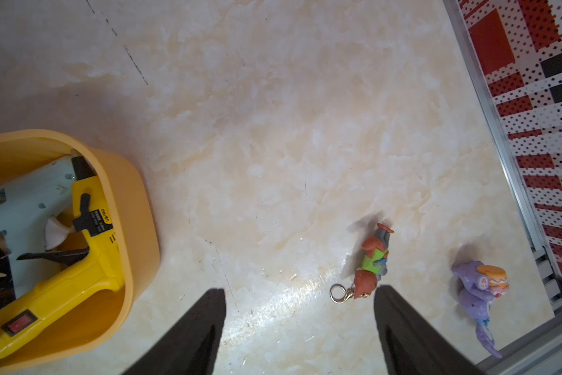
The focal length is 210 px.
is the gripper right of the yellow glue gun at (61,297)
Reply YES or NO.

YES

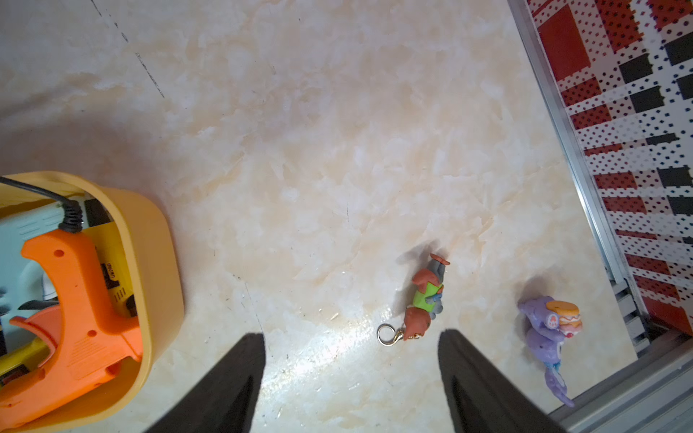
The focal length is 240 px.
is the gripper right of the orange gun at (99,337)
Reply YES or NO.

YES

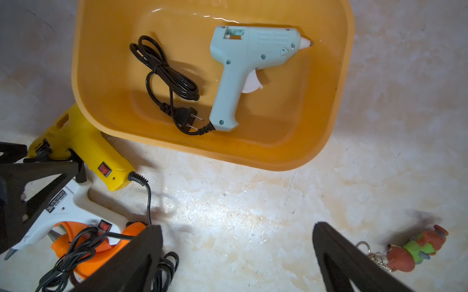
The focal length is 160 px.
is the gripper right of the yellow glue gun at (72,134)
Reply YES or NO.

YES

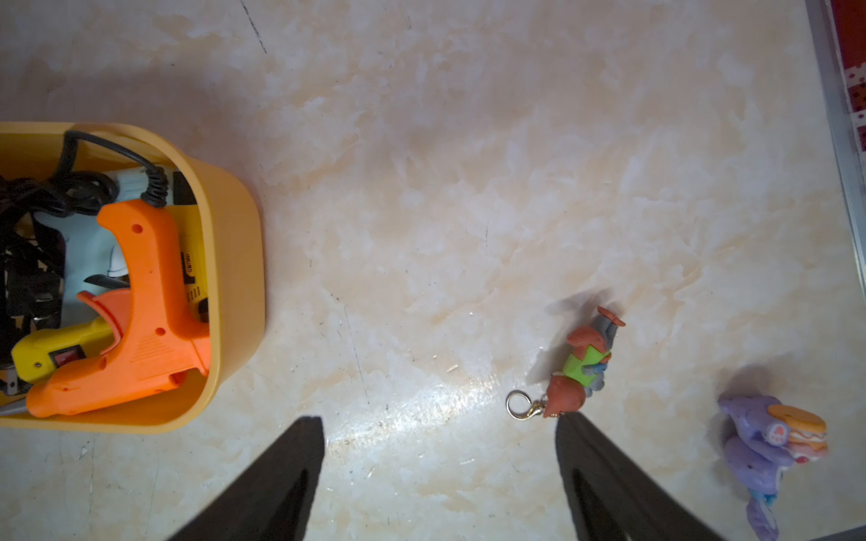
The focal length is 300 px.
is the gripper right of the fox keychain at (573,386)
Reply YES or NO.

NO

